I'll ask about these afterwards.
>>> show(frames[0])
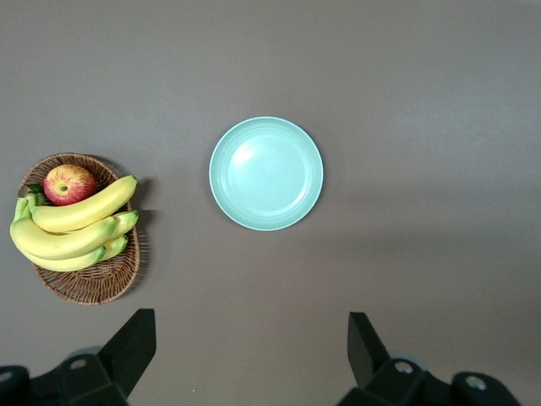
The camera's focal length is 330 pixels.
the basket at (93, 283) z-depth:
61.7 centimetres
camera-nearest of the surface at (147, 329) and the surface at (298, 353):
the surface at (147, 329)
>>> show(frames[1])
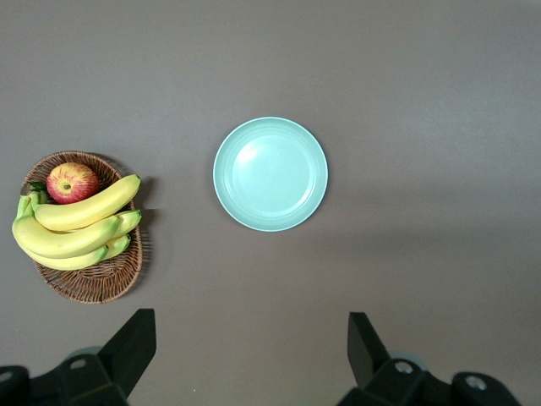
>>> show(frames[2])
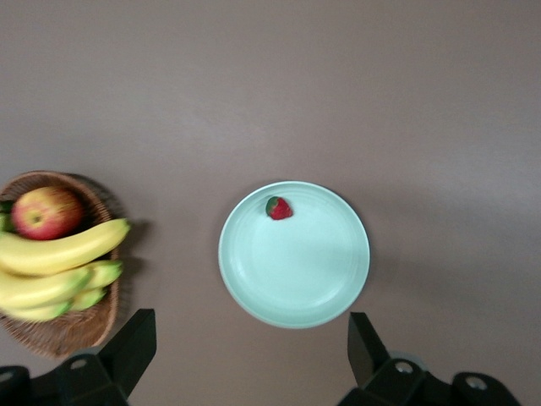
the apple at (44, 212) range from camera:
41.5 centimetres
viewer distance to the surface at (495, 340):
43.6 centimetres
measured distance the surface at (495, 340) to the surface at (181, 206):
46.7 centimetres
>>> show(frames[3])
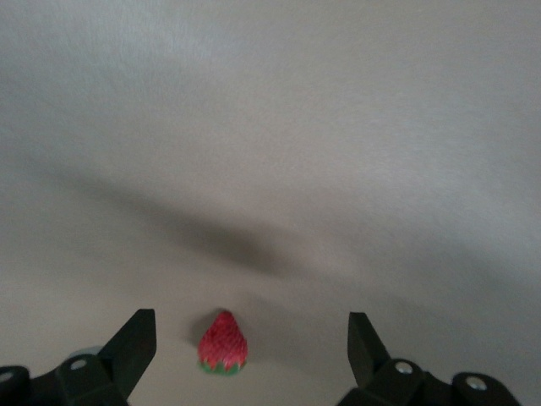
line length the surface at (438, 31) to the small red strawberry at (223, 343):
22.1 centimetres
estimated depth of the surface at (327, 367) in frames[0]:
64.6 centimetres
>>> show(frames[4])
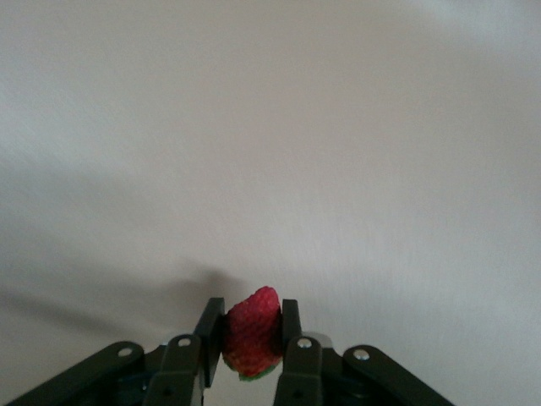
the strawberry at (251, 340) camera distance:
13.2 centimetres
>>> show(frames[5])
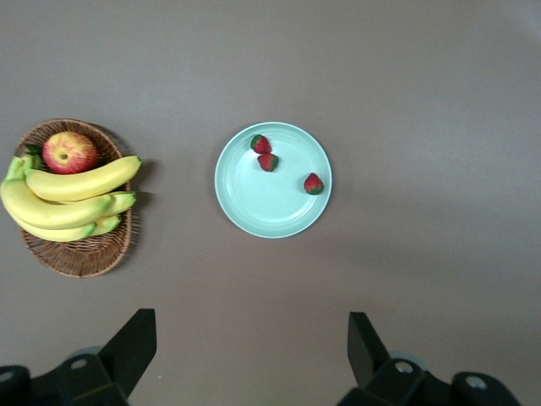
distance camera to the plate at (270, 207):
58.1 centimetres
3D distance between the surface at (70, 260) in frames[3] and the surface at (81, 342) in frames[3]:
6.1 centimetres
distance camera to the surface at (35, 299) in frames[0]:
63.8 centimetres
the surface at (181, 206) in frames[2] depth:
46.6 centimetres
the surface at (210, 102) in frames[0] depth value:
57.7 centimetres
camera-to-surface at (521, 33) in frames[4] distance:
25.0 centimetres
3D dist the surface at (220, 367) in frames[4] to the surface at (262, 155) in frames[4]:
12.5 centimetres
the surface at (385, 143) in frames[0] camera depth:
58.2 centimetres
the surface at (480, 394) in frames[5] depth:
9.0 centimetres
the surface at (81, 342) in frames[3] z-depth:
22.4 centimetres
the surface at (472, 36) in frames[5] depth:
53.0 centimetres
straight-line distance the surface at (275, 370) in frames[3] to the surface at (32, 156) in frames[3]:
20.7 centimetres
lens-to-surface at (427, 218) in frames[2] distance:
42.7 centimetres
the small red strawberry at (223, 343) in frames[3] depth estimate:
20.9 centimetres
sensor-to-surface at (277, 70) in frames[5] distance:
54.7 centimetres
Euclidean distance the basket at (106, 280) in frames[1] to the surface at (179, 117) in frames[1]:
33.3 centimetres
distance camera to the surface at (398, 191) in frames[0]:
59.4 centimetres
